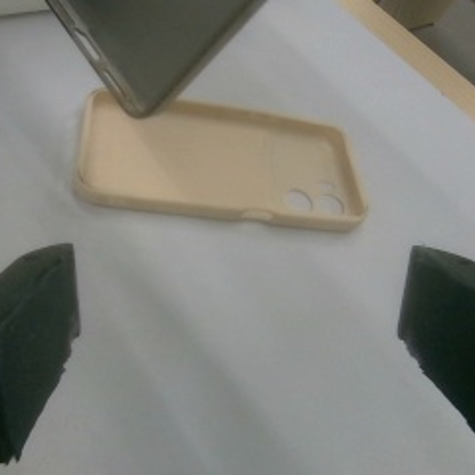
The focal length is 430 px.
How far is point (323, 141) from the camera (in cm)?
29.0
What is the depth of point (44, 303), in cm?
8.0
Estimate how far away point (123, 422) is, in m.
0.172
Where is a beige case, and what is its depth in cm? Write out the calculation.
Pixel: (206, 161)
Edge pixels: (80, 145), (357, 179)
Size in pixels = sqrt((357 - 80)^2 + (179 - 145)^2) = 279 px
Physical size: about 16.8 cm
Depth = focal length * physical size / size in pixels = 430 * 16.8 / 279 = 25.9 cm
